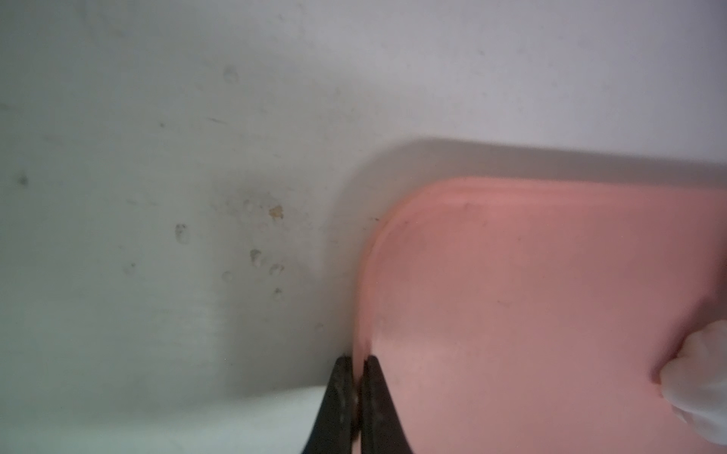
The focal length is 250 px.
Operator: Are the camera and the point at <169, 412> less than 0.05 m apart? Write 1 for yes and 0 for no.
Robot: 0
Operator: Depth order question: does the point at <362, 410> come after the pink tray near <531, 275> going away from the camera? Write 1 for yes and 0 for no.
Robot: 0
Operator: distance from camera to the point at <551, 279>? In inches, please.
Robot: The camera is 4.2 in from the point at <551, 279>.
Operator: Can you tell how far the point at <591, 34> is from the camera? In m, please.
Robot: Roughly 0.089 m.
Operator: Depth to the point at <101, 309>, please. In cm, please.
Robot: It's roughly 7.3 cm from the lens.
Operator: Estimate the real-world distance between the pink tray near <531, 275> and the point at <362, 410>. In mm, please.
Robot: Roughly 83 mm in a straight line.
